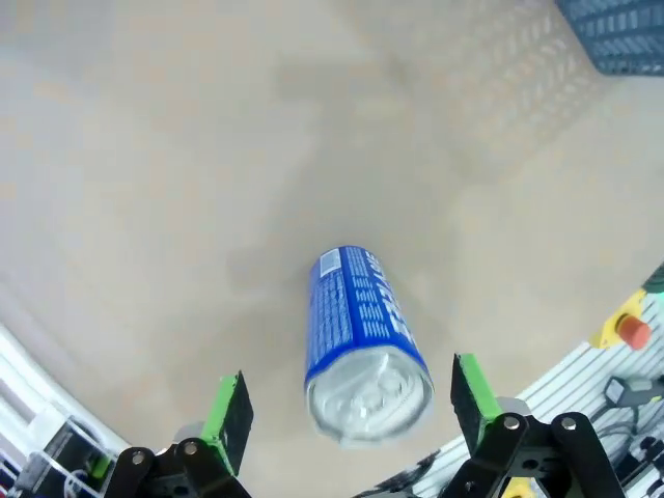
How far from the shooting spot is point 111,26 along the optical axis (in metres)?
0.186

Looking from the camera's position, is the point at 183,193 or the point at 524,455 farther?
the point at 183,193

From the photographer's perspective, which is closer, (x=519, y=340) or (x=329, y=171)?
(x=329, y=171)

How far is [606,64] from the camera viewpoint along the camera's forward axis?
0.652ft

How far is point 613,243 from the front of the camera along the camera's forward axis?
0.264m

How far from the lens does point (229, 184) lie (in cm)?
23.3

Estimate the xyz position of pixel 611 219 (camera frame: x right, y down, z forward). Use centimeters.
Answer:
(22.9, -4.1, 25.7)

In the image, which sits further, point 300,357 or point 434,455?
point 434,455

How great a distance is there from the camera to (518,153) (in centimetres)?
23.6

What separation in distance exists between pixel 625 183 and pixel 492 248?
0.142 metres

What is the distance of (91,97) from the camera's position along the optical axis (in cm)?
20.3

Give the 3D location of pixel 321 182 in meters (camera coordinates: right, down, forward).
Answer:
(-0.012, -0.056, 0.237)

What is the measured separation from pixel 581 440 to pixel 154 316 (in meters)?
0.277

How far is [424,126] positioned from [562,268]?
162mm

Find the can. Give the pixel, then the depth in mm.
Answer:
[358,332], 143 mm

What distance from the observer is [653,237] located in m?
0.265

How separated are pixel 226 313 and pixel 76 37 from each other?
0.241 metres

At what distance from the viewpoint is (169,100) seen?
211mm
